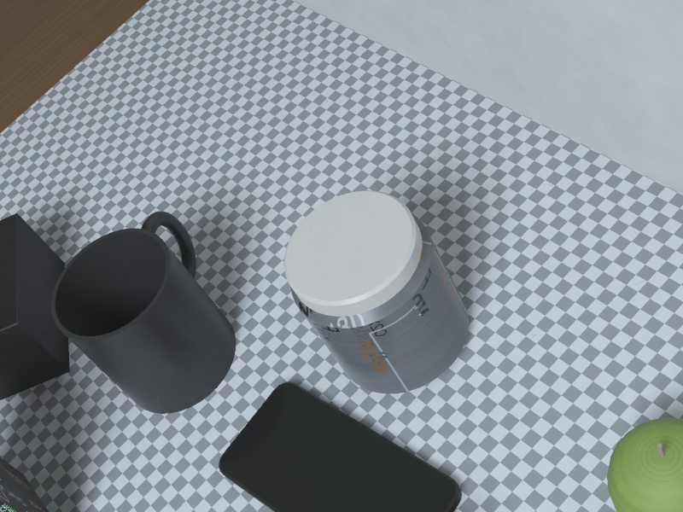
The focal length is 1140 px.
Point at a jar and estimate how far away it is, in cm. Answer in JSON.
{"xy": [376, 292], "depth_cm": 63.2}
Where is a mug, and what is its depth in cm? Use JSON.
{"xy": [165, 335], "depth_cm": 71.4}
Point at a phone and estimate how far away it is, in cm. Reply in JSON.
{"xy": [329, 462], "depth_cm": 69.1}
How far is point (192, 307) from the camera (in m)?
0.731
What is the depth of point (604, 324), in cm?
68.6
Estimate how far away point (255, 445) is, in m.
0.717
